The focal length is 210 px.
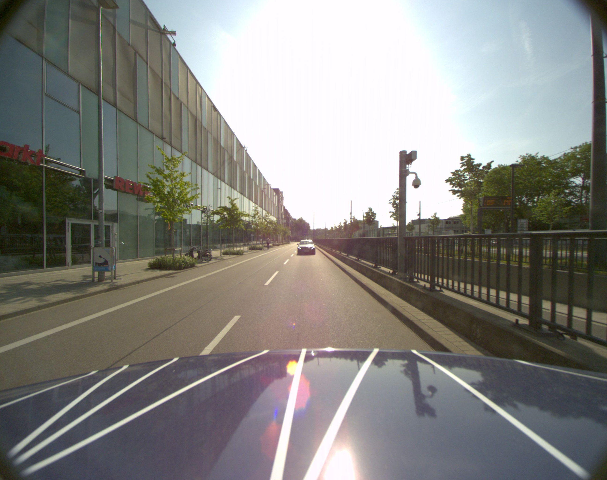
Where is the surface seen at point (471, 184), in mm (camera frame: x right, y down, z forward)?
(9430, -3259, 12052)

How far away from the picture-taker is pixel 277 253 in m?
24.1

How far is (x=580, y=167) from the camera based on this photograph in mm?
41763

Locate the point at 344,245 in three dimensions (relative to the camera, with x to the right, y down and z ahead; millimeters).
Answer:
(2395, 196, 12780)

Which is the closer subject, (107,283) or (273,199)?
(107,283)

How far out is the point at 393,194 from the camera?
21.9 m

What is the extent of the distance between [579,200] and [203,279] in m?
69.4

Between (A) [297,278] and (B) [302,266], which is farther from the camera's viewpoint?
(B) [302,266]

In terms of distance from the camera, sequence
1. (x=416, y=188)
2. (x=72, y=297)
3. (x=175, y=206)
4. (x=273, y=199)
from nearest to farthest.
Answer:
(x=416, y=188) < (x=72, y=297) < (x=175, y=206) < (x=273, y=199)

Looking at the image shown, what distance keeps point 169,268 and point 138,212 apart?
5931 millimetres

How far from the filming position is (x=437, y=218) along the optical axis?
4125 cm

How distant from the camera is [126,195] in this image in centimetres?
1335

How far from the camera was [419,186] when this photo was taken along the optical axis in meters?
5.02

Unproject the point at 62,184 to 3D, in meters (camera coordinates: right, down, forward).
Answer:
(-13.87, -3.30, 12.22)

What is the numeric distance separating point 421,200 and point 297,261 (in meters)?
41.6

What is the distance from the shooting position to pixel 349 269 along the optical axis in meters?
10.1

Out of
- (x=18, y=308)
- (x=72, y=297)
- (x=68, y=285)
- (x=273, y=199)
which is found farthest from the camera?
(x=273, y=199)

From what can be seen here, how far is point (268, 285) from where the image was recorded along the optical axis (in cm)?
786

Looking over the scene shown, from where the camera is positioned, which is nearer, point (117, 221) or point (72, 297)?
point (72, 297)

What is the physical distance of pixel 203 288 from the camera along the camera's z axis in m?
7.74

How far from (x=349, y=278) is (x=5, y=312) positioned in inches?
368

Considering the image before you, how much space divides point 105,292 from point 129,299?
53.8 inches

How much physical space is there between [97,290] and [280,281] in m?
6.18
